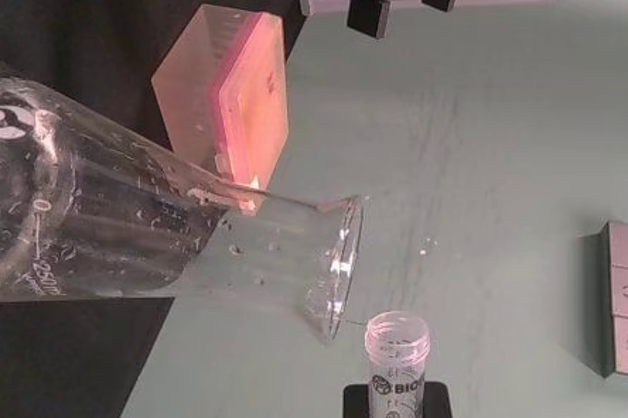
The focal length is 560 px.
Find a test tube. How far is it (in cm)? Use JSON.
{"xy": [395, 394], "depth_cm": 14.6}
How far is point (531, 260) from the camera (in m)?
0.873
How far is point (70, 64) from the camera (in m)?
0.248
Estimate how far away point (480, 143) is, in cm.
99.5
